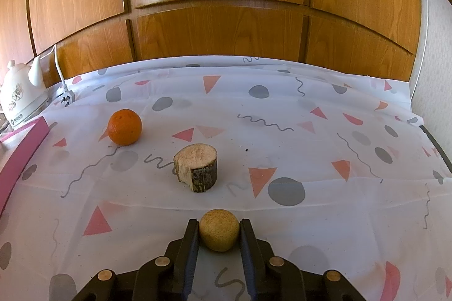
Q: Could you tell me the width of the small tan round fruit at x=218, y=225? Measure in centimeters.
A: I'd put it at 2.3 centimeters.
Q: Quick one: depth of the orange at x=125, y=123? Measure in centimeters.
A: 17.2 centimeters.
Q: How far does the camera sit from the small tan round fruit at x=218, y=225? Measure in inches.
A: Roughly 4.1 inches from the viewpoint.
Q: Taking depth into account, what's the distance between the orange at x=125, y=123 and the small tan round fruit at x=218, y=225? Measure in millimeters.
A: The distance is about 140 millimeters.
